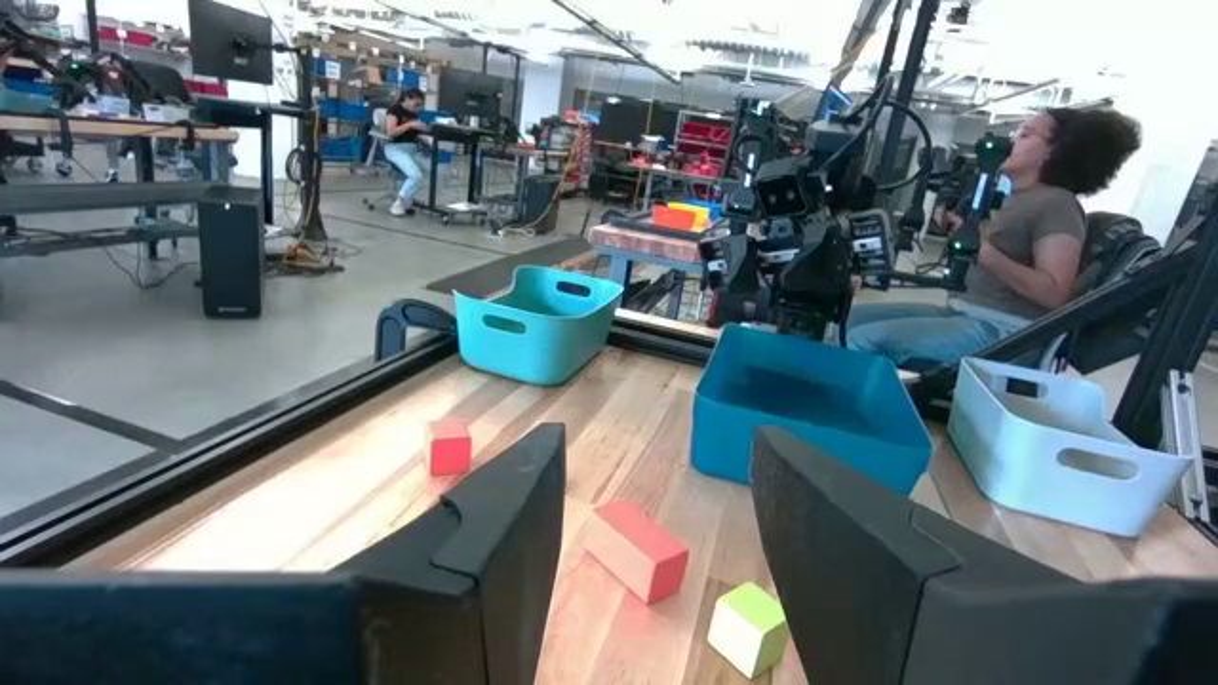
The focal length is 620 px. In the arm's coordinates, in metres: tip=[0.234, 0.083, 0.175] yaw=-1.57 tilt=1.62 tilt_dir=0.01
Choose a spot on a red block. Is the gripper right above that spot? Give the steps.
Red block: pixel (632, 545)
Spot straight below the gripper: below the picture
Offset right in the picture ≈ 0.022 m
Offset up in the picture ≈ 0.205 m
Picture right, in the arm's axes = (cos(yaw), sin(yaw)) = (cos(-1.57), sin(-1.57)) = (0.001, -1.000)
Picture up, in the arm's axes = (-sin(yaw), cos(yaw)) = (1.000, 0.001)
Move = offset right × picture right + offset up × picture up = 0.022 × (0.001, -1.000) + 0.205 × (1.000, 0.001) = (0.205, -0.022) m
New position = tip + move = (0.234, 0.083) + (0.205, -0.022) = (0.439, 0.061) m
Length of the move = √(0.205² + (-0.022)²) = 0.206 m
Lined up (within 0.02 m)? 0.206 ≥ 0.02, so no
